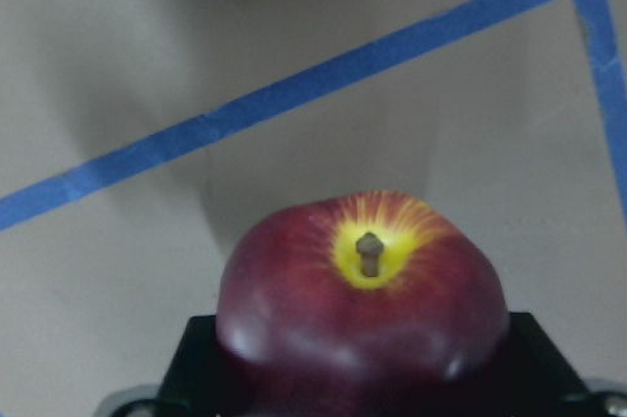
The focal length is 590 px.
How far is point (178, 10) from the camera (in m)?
0.17
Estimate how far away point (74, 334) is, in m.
0.20
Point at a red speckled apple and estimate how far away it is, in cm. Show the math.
Location: (361, 308)
Edge pixels: (218, 310), (506, 310)
Apparent span = 506 - 218 = 288 px
True span ≈ 6.8 cm
Distance = focal length · true span / apparent span = 590 · 6.8 / 288 = 13.9 cm
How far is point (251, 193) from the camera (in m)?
0.19
